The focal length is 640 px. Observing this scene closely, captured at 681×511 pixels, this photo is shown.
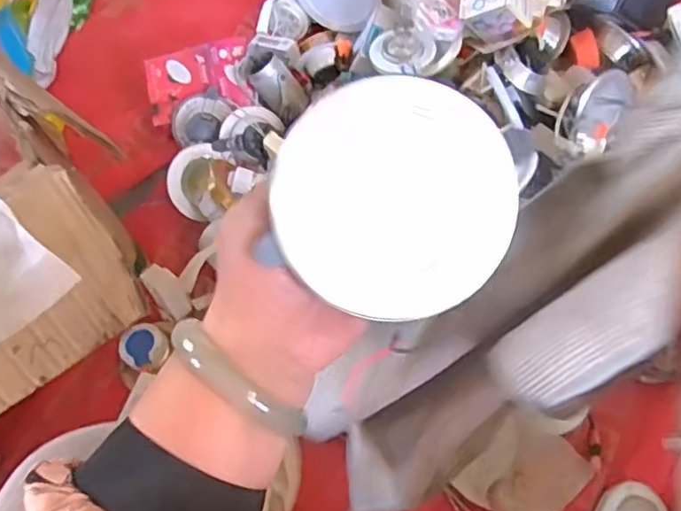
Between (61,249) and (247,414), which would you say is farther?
(61,249)

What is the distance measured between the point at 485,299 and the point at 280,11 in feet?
2.74

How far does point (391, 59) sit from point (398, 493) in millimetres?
618

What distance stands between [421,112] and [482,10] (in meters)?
0.61

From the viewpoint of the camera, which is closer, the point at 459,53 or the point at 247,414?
the point at 247,414

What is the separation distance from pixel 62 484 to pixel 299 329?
11.4 centimetres

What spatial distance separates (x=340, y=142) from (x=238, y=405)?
0.409 feet

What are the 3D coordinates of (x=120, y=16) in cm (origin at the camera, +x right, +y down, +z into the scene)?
(-38.7, -42.3, 114.8)

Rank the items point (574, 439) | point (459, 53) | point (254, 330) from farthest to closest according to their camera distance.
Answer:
point (459, 53), point (574, 439), point (254, 330)

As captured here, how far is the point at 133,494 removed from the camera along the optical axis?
26.0cm

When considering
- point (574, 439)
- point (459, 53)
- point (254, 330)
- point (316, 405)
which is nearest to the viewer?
point (254, 330)

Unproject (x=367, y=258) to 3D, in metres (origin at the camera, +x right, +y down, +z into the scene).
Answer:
(0.012, 0.001, 0.268)

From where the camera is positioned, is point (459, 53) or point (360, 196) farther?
point (459, 53)

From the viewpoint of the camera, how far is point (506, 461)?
28.58 inches

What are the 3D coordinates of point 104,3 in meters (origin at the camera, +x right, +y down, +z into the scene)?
(-0.418, -0.449, 1.158)

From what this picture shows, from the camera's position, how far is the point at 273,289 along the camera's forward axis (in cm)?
27.3

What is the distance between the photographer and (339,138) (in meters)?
0.25

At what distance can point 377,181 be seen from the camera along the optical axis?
26.2 centimetres

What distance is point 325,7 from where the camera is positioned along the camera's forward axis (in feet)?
3.28

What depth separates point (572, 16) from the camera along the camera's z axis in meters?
0.91

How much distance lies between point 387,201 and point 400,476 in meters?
0.19

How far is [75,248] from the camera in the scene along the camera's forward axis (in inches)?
22.33

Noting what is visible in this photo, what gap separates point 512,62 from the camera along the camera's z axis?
0.82 m
